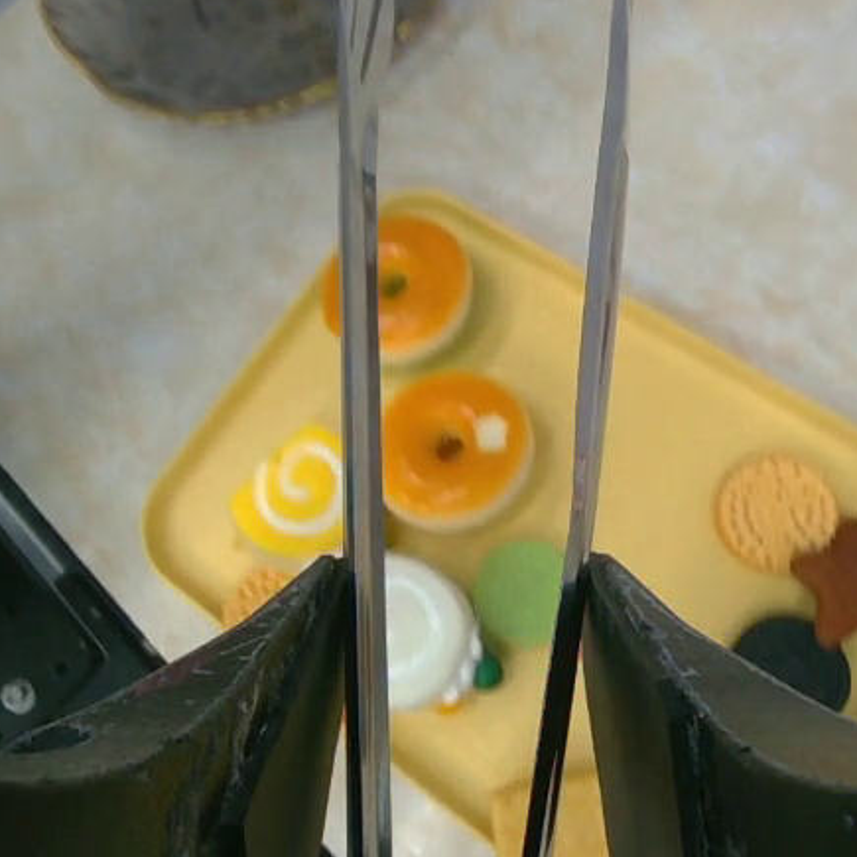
Down or up: in the picture, where is the orange tart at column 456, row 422 compared with the green disc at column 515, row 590?
(A) up
(B) down
=> (A)
Hey, can you tell whether the gripper is left or right of the green disc in this picture?
(A) right
(B) left
=> (B)
If the gripper were moved 40cm forward, would its fingertips pass beyond the orange tart?
(A) No
(B) Yes
=> (B)
